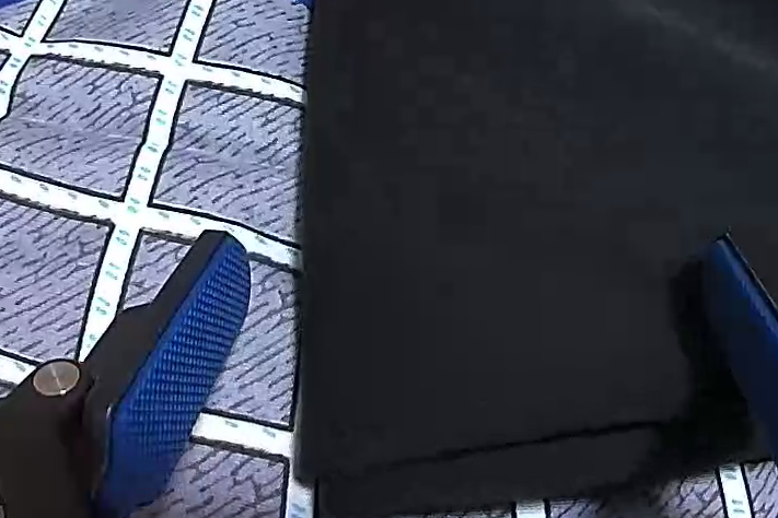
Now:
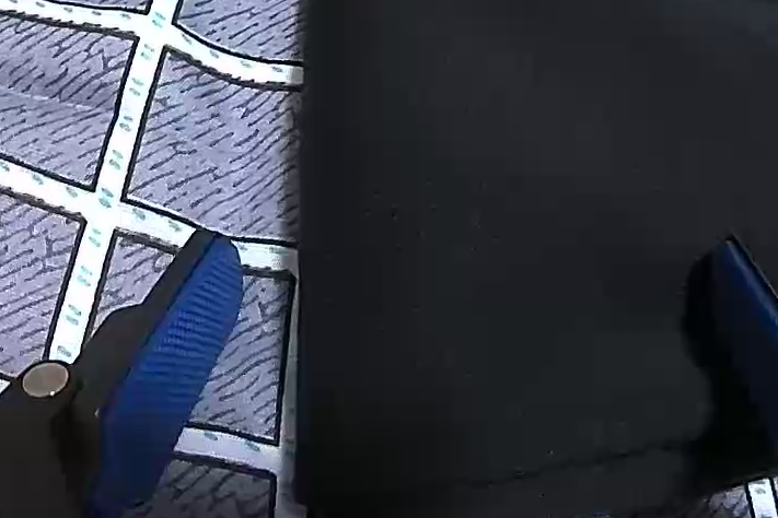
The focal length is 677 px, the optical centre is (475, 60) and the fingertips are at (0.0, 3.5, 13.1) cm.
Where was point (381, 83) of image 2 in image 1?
[381, 102]
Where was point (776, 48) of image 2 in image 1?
[759, 69]
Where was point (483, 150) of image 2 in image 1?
[471, 161]
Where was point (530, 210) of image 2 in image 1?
[512, 218]
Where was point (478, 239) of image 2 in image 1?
[467, 241]
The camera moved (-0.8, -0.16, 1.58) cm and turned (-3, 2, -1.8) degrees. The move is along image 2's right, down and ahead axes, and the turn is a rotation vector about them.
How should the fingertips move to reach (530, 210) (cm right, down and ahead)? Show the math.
Same point in image 1: (512, 218)
Lens distortion: small
Corrected for the turn = (512, 218) rotated by (3, -2, 1.8) degrees = (484, 182)
Parallax in x = 484 - 530 = -46 px
Pixels from centre = 484 - 475 = 9 px
Depth = (focal length * move right - pixels from centre * move ahead) / parallax = (677 * (-0.8) - 9 * 1.58) / (-46) = (-541.6 - 14.22) / (-46) = -555.82 / (-46) = 12.1 cm
Right of the camera = (x - centre x) * depth / focal length = (530 - 475) * 12.1 / 677 = 1.0 cm
Down from the camera = (y - centre y) * depth / focal length = (210 - 60) * 12.1 / 677 = 2.7 cm
Offset = (right, down, depth) - fingertips = (1.0, 2.7, 12.1) - (0.0, 3.5, 13.1) = (1.0, -0.8, -1.0) cm
If I closed now, would that point be between the fingertips? yes
